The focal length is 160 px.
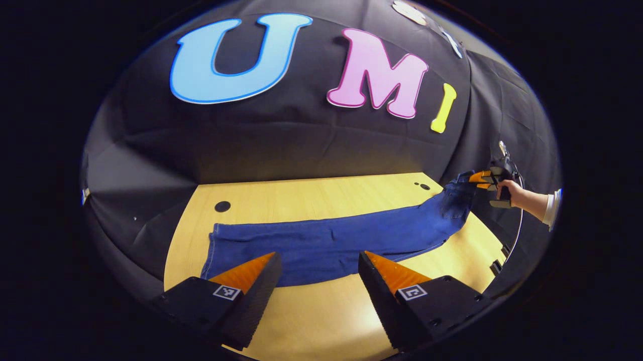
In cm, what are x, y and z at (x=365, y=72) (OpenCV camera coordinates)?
(12.1, -34.2, 32.7)

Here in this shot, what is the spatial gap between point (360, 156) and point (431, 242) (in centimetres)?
42.2

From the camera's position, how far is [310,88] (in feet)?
1.102

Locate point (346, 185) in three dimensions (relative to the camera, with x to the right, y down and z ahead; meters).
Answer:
(0.095, 0.010, 0.595)

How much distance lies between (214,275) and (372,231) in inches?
16.38

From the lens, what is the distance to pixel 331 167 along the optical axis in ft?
1.901

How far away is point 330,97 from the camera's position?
0.368 metres

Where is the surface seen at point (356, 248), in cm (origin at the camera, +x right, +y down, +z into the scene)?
(8.6, 18.1, 35.5)

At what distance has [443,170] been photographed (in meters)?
0.777

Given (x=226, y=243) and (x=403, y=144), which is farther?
(x=403, y=144)

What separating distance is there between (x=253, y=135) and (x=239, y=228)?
0.287m

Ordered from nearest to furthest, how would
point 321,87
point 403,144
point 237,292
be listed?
point 237,292
point 321,87
point 403,144

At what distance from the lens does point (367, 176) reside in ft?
2.198

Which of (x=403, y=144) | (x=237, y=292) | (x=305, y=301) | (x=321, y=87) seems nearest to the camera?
(x=237, y=292)

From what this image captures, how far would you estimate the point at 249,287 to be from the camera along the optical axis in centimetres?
7.7

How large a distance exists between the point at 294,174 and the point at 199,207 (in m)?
0.361

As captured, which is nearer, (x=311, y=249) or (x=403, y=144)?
(x=311, y=249)

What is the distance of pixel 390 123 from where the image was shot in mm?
478

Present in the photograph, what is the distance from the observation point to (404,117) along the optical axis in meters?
0.470

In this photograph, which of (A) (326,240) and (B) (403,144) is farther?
(B) (403,144)

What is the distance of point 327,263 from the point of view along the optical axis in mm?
315

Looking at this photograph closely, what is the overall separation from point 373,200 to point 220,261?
1.661 ft

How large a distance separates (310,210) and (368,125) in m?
0.355
